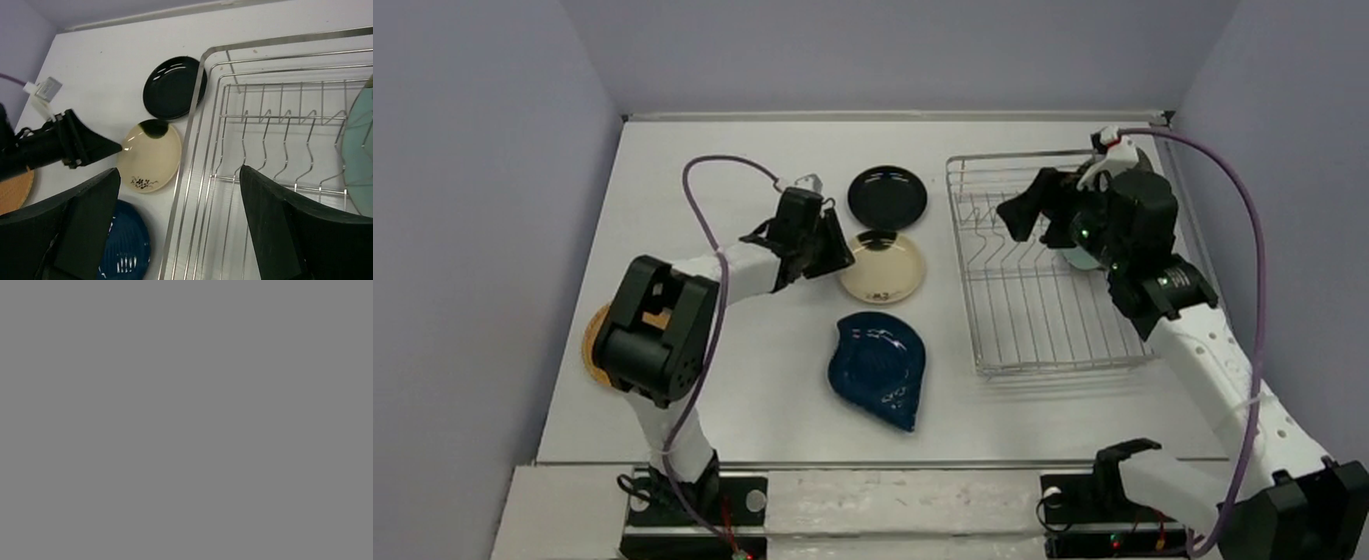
left or right from the gripper to the pale teal plate @ (x=358, y=146): right
remaining TCP advance to the pale teal plate @ (x=358, y=146): 112 mm
